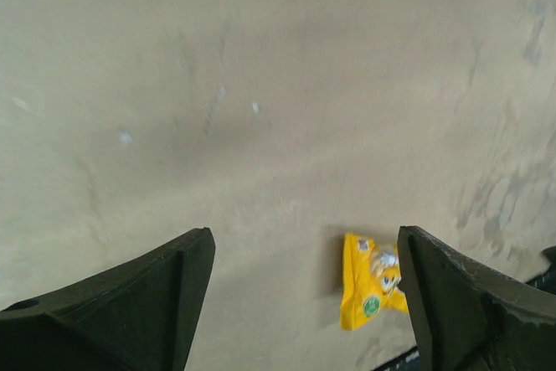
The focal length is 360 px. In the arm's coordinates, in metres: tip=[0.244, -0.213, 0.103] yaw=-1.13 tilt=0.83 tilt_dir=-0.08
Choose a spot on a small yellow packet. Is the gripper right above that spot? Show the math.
Small yellow packet: at (370, 260)
Where the gripper would land: (246, 198)
Offset right in the image: about 0.081 m
Offset up in the image: about -0.048 m
Image right, in the arm's axes = (cos(yaw), sin(yaw)) = (cos(-1.13), sin(-1.13)) = (0.427, -0.904)
Image up, in the arm's axes = (-sin(yaw), cos(yaw)) = (0.904, 0.427)
Move = offset right * image right + offset up * image up = 0.081 * (0.427, -0.904) + (-0.048) * (0.904, 0.427) = (-0.009, -0.094) m
Goal = tip + move = (0.244, -0.213) + (-0.009, -0.094) = (0.235, -0.307) m
Length of the move = sqrt((-0.009)^2 + (-0.094)^2) = 0.094 m
Lined up (within 0.02 m)? 0.094 >= 0.02, so no
